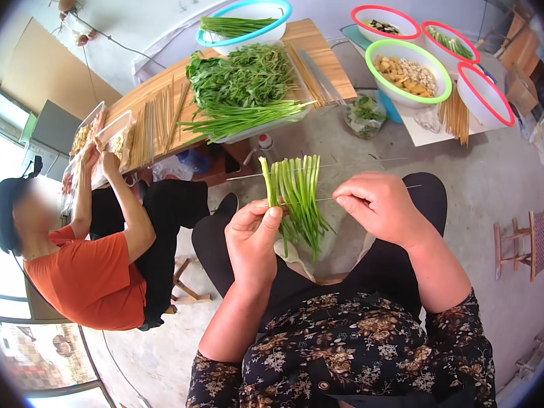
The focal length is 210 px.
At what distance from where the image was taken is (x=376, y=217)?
23.5 cm

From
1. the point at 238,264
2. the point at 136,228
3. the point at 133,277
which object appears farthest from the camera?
the point at 133,277

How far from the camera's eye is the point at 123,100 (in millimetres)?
795

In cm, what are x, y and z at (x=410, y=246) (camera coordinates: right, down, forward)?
(18.7, 6.0, 23.3)

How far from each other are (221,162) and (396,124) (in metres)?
0.931

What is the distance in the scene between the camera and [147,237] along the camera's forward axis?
1.696 feet

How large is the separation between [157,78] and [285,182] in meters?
0.955

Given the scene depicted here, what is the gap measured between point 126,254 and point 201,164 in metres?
0.598

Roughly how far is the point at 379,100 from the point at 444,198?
0.651 meters

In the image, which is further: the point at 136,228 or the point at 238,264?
the point at 136,228

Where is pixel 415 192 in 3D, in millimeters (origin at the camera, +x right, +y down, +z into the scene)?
(366, -26, 444)

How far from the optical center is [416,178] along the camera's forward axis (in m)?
0.451

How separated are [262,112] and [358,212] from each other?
387mm

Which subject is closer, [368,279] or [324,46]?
[368,279]

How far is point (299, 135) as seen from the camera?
3.365ft

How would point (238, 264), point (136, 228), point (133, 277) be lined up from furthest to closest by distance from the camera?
point (133, 277) > point (136, 228) > point (238, 264)

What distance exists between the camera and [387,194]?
219mm

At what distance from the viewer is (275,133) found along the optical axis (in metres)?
1.067

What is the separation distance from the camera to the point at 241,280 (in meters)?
0.269

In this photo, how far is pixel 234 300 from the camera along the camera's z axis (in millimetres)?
278

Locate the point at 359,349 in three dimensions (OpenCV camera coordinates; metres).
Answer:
(0.113, 0.193, 0.208)

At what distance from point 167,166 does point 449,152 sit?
151.6 centimetres

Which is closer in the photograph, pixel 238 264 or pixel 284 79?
pixel 238 264
